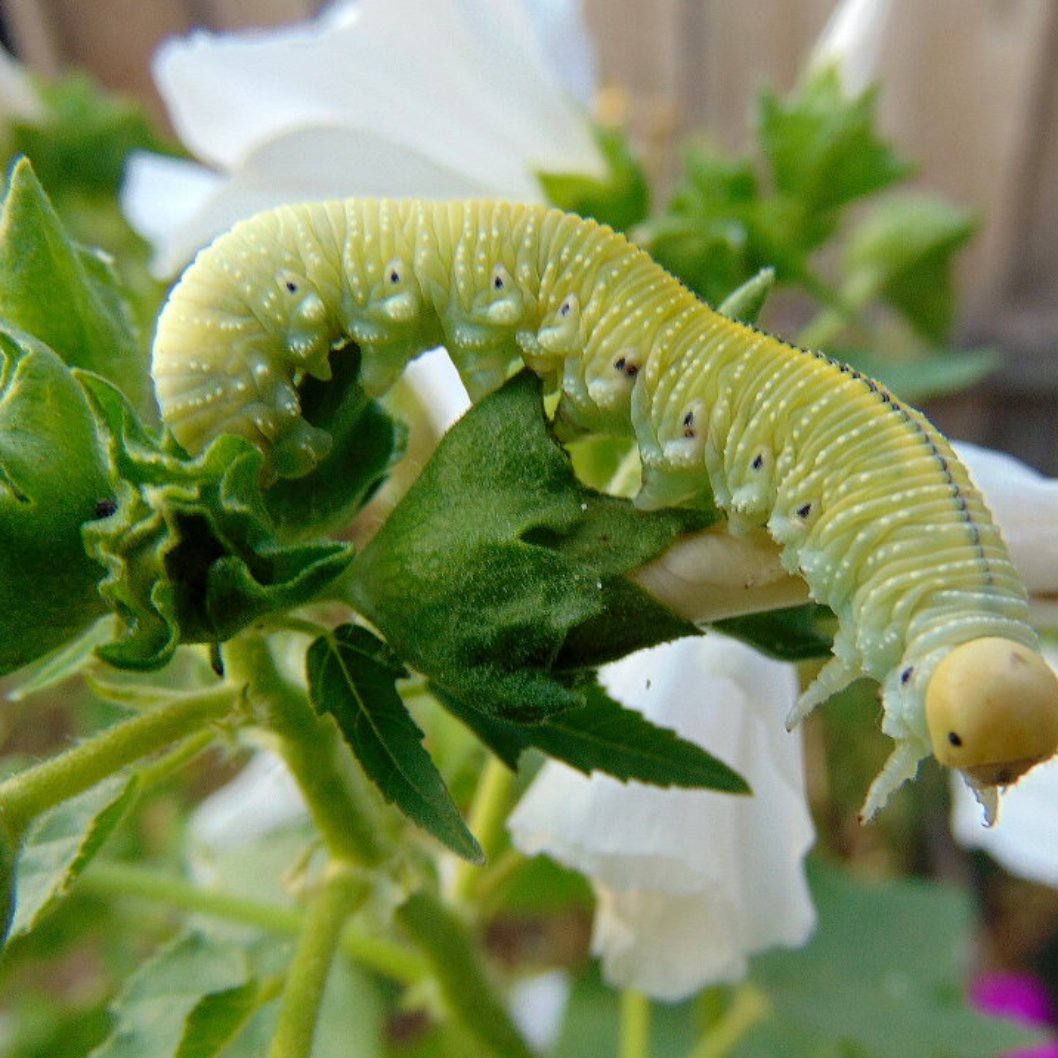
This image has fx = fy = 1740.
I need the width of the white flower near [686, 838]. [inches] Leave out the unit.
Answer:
1.0
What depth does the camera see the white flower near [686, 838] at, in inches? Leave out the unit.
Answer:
4.7
